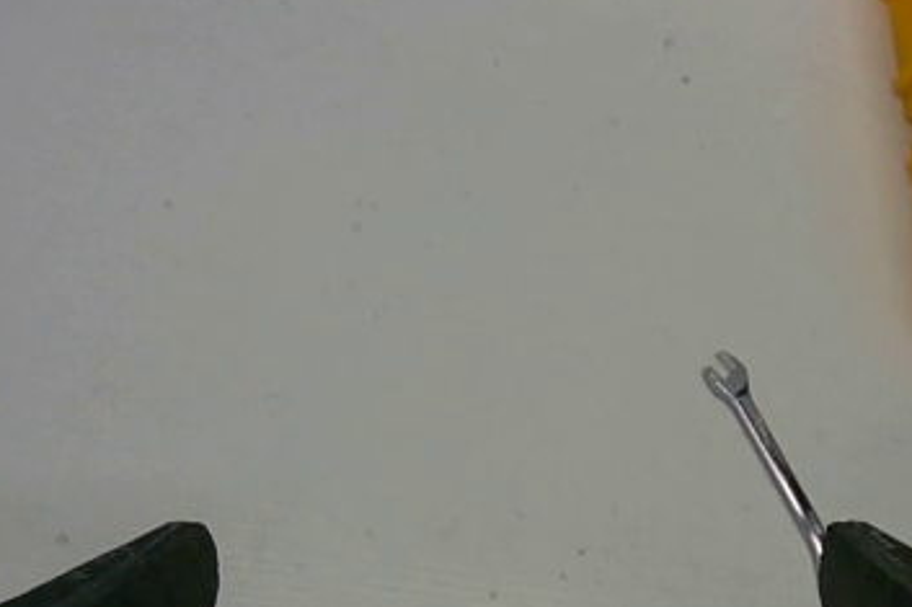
The TCP must translate sideways to align with the silver wrench at pixel <729, 380>, by 0.100 m right.
Projected onto the approach axis, the distance from the fingertips to the silver wrench at pixel <729, 380> comes to 0.281 m.
